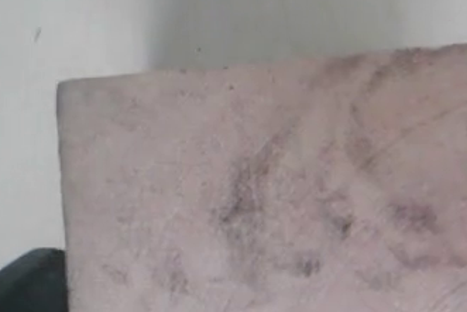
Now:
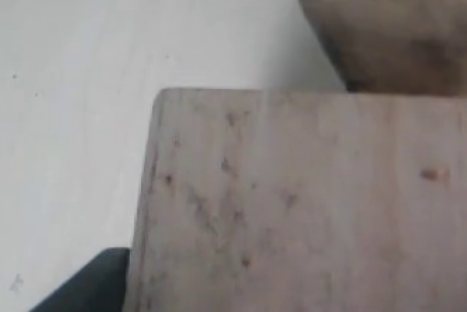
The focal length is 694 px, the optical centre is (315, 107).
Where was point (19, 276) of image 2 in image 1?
out of view
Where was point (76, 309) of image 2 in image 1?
on the gripper
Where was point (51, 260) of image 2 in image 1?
out of view
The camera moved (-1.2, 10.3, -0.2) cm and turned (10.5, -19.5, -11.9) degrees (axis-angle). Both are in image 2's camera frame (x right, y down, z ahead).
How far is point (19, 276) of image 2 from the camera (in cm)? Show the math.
Match in image 1: out of view, so can't triangulate
Depth by eye ≈ 19.5 cm
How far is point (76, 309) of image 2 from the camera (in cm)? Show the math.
Match in image 1: it moves with the camera, so can't triangulate
Depth by eye ≈ 9.0 cm
